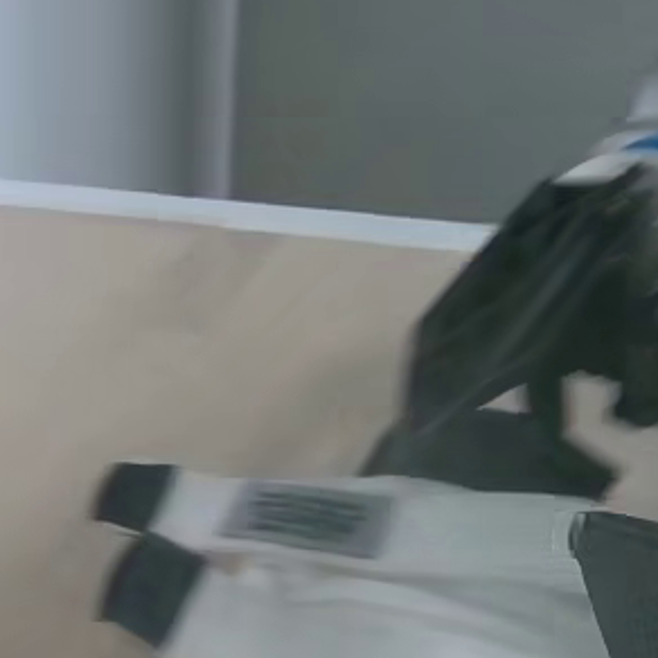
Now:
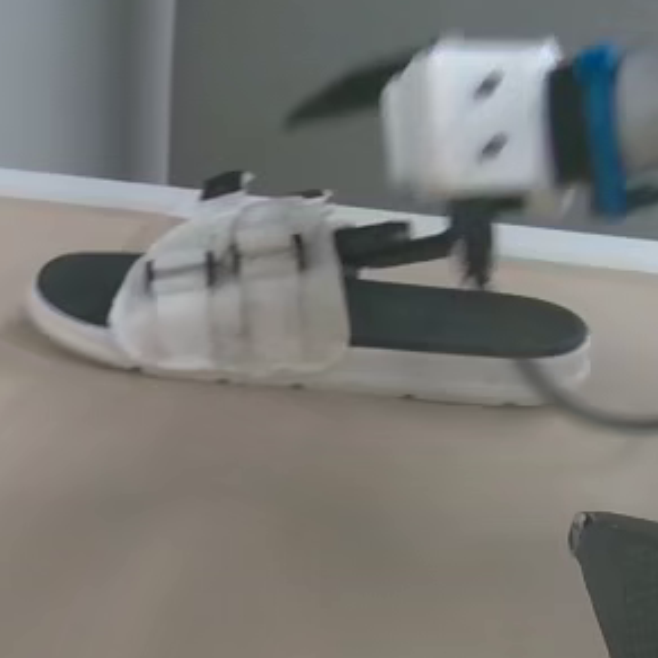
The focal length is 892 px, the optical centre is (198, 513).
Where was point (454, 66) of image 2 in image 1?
moved
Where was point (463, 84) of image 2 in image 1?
moved
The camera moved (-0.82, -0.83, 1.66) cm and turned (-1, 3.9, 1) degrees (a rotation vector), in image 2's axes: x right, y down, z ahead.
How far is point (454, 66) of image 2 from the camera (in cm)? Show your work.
Same point in image 1: it moved, so can't triangulate
Estimated depth ~ 31.5 cm
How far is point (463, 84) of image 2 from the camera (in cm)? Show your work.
Same point in image 1: it moved, so can't triangulate
Estimated depth ~ 31.5 cm
